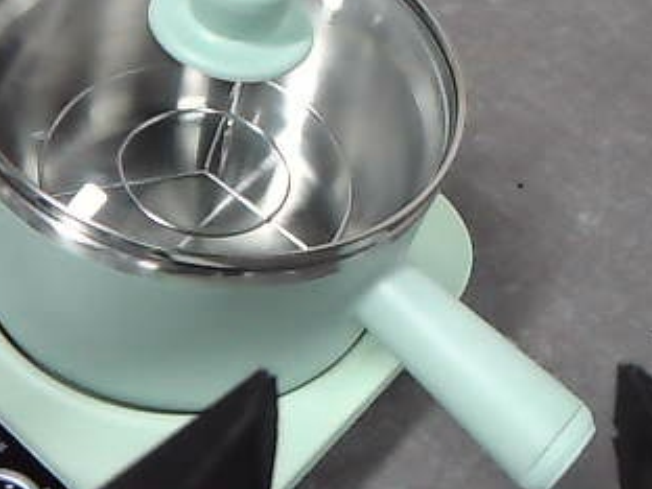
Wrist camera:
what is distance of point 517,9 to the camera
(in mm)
Looks like 586 millimeters.

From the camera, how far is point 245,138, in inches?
Estimated at 13.4 inches.

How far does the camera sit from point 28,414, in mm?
About 320 millimeters from the camera.

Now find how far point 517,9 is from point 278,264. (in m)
The distance is about 0.381 meters.

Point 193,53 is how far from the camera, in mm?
About 279 millimeters.

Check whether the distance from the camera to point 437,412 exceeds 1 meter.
No

